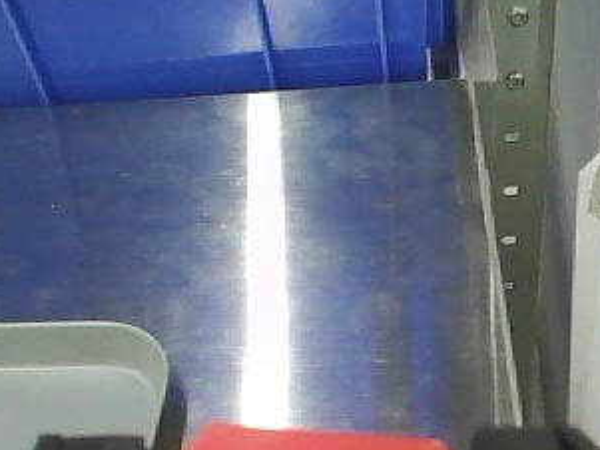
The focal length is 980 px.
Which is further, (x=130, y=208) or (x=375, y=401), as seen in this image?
(x=130, y=208)

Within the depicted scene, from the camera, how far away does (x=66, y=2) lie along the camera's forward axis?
52.2 cm

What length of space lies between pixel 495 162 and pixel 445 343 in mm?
386

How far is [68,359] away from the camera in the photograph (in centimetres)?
39.9

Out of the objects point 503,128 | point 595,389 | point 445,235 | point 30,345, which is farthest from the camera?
point 595,389

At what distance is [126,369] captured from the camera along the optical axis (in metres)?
0.394

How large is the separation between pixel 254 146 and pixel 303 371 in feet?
0.526

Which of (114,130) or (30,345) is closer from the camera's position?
(30,345)

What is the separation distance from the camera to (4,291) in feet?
1.465

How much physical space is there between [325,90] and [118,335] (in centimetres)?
20.6

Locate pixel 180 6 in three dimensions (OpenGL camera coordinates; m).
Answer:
(-0.062, 0.114, -0.521)

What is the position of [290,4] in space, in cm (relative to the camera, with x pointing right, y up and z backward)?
(-0.5, 11.5, -52.0)

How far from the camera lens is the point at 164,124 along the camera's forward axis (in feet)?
1.760

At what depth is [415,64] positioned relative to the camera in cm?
54.7

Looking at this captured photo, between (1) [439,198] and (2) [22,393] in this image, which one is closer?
(2) [22,393]

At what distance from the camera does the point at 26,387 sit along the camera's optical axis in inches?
15.54

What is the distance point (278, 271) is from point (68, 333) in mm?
92

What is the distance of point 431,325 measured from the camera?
1.294 feet

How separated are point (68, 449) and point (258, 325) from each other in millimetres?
299

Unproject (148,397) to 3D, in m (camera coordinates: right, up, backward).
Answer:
(-0.058, -0.066, -0.381)

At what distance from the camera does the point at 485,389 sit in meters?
0.367

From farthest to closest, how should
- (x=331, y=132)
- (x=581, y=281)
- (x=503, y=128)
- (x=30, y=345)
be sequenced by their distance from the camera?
1. (x=581, y=281)
2. (x=503, y=128)
3. (x=331, y=132)
4. (x=30, y=345)

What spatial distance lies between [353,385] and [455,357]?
4.1 cm
